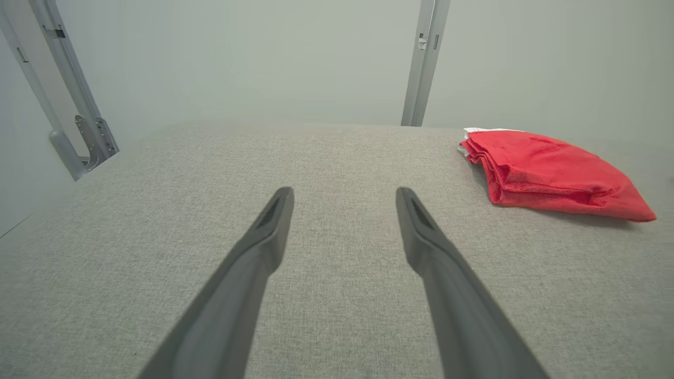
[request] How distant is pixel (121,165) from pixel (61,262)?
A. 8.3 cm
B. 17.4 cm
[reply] B.
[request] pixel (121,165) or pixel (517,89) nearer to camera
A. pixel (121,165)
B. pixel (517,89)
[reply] A.
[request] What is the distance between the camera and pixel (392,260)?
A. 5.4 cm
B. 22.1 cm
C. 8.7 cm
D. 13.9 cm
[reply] B.
